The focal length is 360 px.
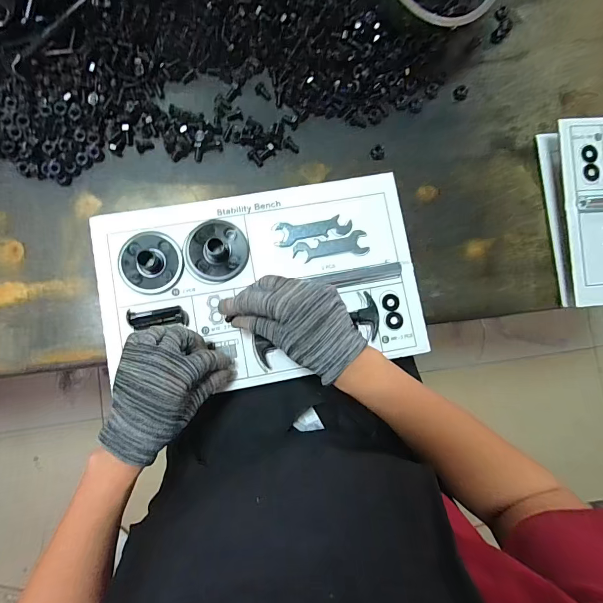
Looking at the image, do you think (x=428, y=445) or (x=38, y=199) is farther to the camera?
(x=38, y=199)

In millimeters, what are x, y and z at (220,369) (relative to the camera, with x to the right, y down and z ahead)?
(-87, 71, 371)

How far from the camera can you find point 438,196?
46.9cm

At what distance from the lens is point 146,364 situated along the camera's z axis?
1.048 feet

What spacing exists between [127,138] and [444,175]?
1.304 ft

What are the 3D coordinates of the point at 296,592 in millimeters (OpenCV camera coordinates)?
(-4, 162, 202)

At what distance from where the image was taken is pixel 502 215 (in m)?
0.48

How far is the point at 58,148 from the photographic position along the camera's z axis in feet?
1.28

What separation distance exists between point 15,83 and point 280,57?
31.4 centimetres

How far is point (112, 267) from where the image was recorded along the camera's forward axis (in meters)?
0.40

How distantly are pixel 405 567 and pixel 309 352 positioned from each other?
164mm

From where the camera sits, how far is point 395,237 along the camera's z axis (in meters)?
0.45

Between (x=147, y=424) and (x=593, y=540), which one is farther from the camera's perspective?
(x=147, y=424)

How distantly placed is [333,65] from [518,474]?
473 millimetres

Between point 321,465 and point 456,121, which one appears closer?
point 321,465

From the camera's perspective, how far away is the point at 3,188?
0.39 meters

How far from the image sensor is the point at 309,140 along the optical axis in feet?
1.47

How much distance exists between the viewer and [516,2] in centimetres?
51.0

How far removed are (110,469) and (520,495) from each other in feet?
1.21

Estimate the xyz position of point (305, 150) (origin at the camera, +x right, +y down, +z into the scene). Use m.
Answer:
(0.003, -0.190, 0.446)

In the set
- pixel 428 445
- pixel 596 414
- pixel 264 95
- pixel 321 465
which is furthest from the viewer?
pixel 596 414

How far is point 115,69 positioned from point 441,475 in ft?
1.86

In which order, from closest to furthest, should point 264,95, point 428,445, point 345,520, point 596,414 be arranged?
point 345,520
point 428,445
point 264,95
point 596,414
